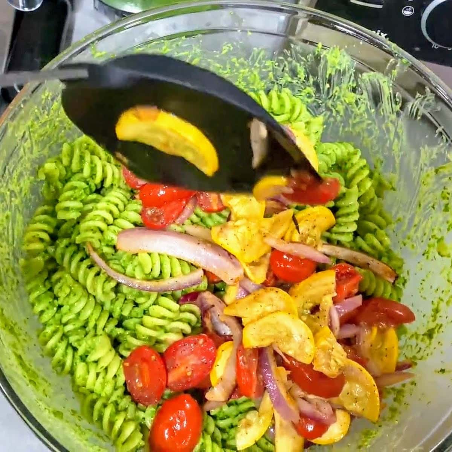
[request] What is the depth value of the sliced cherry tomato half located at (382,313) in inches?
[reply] 16 inches
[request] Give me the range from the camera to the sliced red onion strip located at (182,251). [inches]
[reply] 16 inches
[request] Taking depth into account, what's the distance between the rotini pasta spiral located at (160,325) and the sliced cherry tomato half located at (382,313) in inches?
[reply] 4 inches
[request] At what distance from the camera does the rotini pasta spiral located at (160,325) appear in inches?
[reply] 16 inches
